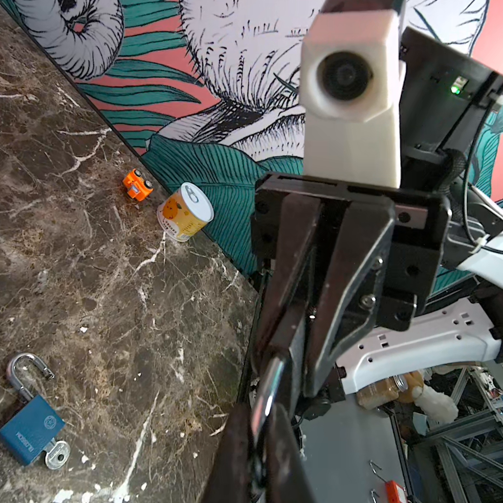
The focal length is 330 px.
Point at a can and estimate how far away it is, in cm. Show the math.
Position in the image: (185, 211)
Opposite edges: (164, 230), (205, 195)
Span in the image = sqrt((205 - 164)^2 + (230 - 195)^2) = 54 px
Real span ≈ 9.1 cm
Depth = focal length * real span / span in the image = 330 * 9.1 / 54 = 55.6 cm
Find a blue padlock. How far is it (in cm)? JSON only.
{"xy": [29, 433], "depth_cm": 26.2}
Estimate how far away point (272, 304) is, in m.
0.13
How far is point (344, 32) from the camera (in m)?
0.12
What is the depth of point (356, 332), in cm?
16.2
